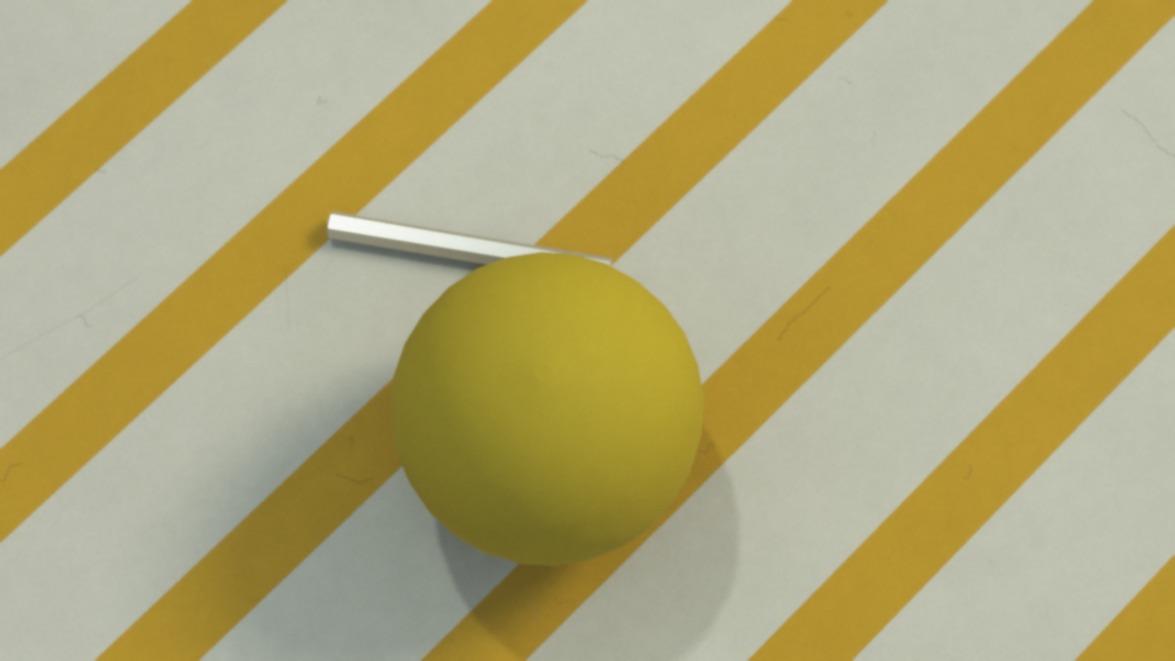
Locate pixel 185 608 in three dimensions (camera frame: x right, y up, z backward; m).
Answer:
(-0.063, -0.043, -0.320)

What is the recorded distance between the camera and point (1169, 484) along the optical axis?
12.75 inches

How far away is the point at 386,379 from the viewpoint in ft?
1.078

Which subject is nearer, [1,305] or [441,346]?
[441,346]

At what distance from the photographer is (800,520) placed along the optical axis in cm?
32.3

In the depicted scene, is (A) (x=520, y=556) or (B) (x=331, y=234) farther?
(B) (x=331, y=234)

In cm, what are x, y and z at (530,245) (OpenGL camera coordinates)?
(-0.9, 1.4, -33.1)

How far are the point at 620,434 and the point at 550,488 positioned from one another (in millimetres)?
12

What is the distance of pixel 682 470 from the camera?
0.295 meters

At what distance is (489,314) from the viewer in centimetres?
28.7

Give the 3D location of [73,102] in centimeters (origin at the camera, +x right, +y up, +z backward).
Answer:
(-8.6, 3.8, -34.1)

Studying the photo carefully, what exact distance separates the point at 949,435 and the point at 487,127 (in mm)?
91

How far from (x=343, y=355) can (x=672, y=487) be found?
65 millimetres

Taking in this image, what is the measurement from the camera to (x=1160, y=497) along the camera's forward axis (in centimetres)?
32.3

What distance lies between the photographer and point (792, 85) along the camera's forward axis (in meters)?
0.341

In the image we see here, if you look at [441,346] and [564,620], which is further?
[564,620]

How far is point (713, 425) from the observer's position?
0.327 m

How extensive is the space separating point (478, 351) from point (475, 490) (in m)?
0.020

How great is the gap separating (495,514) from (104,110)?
107mm

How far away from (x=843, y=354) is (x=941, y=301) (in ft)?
0.061

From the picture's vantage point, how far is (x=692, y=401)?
0.294 meters
